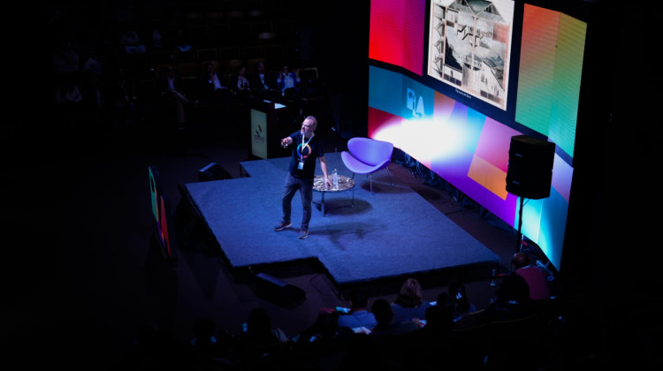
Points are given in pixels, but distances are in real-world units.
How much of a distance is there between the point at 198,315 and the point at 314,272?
142 cm

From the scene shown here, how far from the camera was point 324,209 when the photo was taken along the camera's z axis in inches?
360

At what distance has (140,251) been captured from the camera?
27.4ft

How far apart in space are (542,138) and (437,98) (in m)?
2.55

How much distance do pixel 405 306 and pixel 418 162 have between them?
5.29 metres

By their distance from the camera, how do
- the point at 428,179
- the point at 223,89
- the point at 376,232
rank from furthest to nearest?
1. the point at 223,89
2. the point at 428,179
3. the point at 376,232

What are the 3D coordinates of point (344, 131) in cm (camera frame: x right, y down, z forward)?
(23, -98, 1300)

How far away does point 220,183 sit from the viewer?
32.9ft

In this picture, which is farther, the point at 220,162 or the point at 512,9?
the point at 220,162

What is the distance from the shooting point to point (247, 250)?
313 inches

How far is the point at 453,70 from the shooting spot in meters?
9.44

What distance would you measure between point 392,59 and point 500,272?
443 cm

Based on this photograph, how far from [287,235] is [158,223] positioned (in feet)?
4.81

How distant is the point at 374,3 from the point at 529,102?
164 inches

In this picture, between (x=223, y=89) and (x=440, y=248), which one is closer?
(x=440, y=248)

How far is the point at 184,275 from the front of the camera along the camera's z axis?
7770 mm

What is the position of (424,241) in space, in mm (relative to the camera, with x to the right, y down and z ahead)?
(1064, 640, 8211)

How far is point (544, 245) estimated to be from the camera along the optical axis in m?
7.80

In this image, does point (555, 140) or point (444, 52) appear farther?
point (444, 52)

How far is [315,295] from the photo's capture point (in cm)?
731

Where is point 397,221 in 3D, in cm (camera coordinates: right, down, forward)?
(81, 44, 880)

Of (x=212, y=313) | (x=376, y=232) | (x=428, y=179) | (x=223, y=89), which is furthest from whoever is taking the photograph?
(x=223, y=89)

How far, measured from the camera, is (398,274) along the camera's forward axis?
24.5ft
